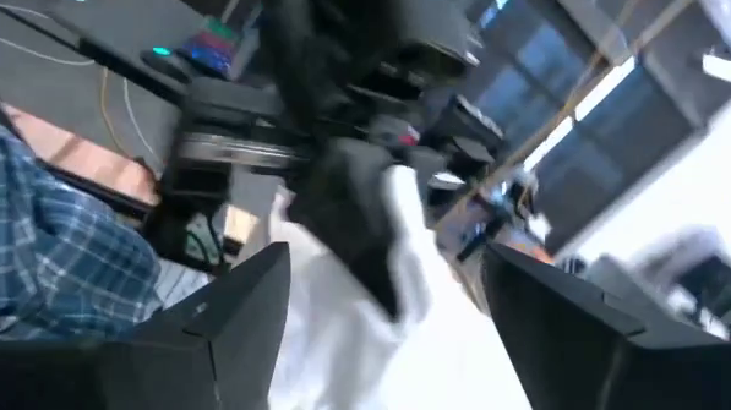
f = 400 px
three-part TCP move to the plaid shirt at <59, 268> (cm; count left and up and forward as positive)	29, -14, 22
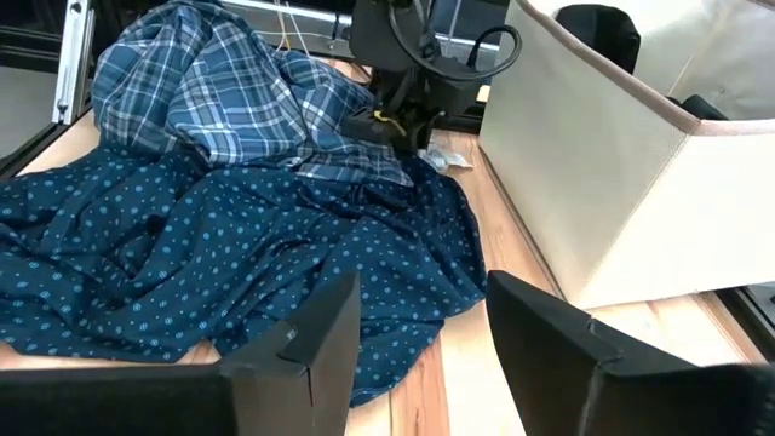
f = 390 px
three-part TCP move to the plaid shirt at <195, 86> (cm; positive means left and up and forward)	21, 4, 31
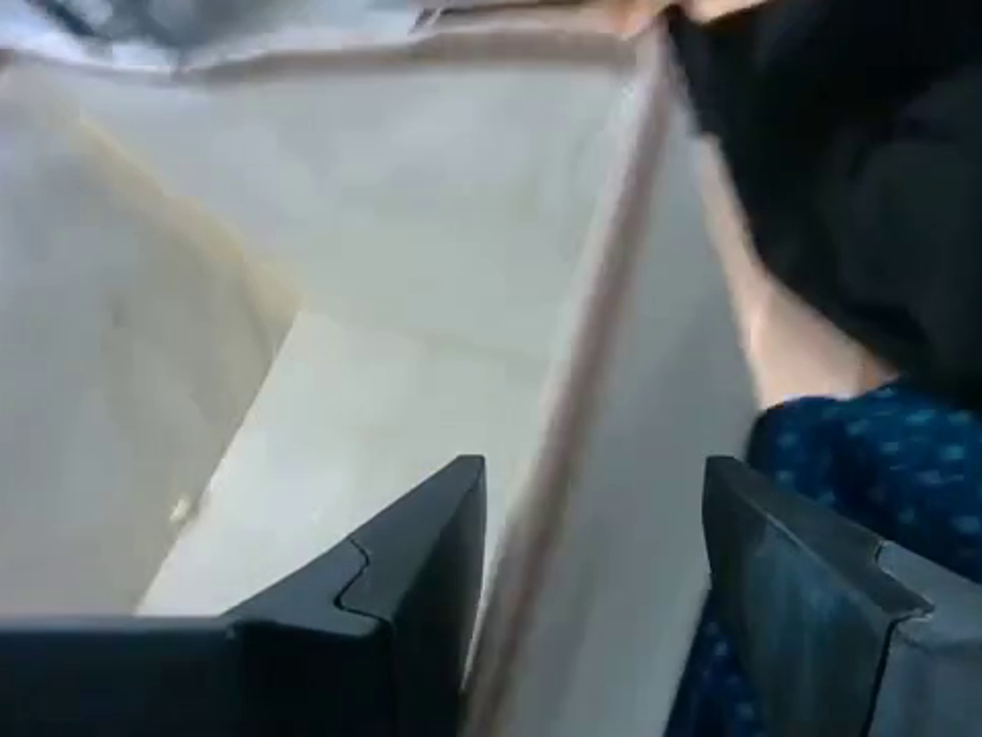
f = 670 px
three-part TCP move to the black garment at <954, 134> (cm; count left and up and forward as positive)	-15, 6, 18
